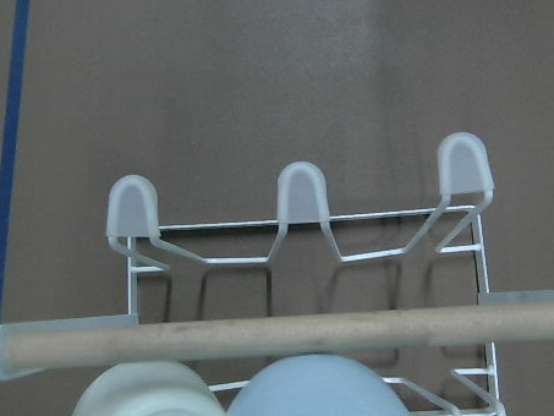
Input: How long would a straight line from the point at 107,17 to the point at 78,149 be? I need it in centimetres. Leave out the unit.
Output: 9.6
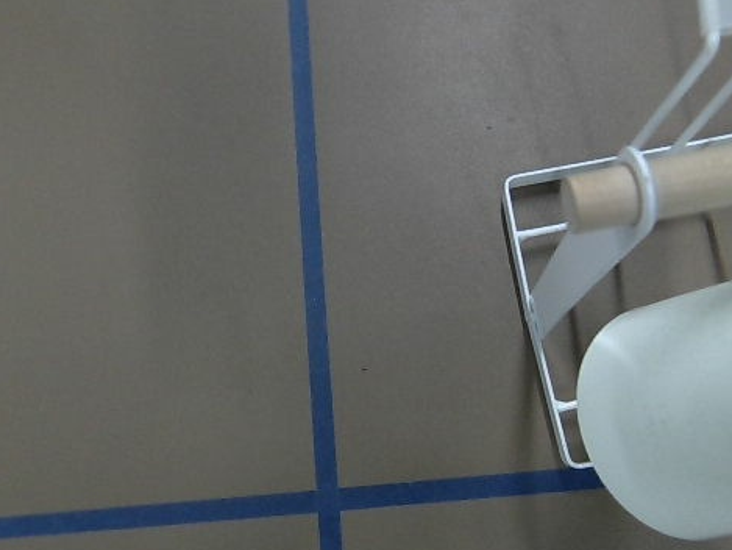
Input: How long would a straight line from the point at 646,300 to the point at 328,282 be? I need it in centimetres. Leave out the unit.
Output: 14.5
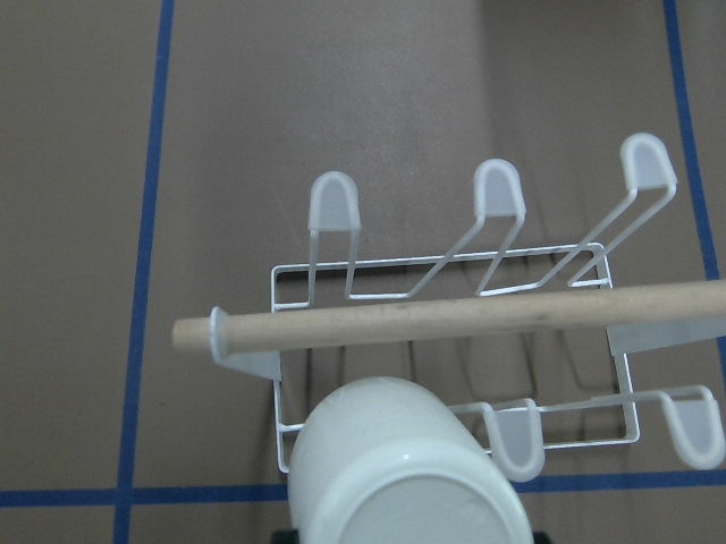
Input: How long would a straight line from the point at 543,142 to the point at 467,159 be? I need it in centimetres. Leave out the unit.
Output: 5.9
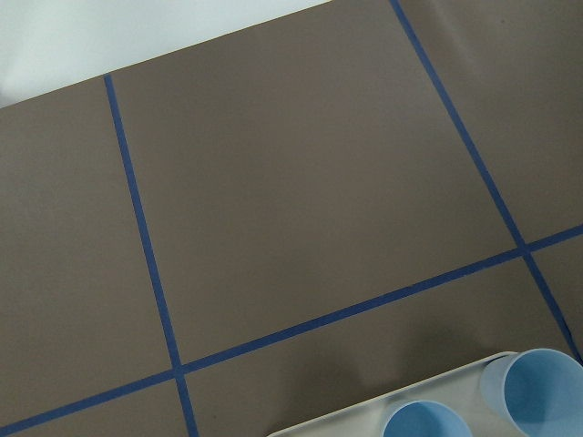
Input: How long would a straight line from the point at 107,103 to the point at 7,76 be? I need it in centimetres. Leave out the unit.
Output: 28.7
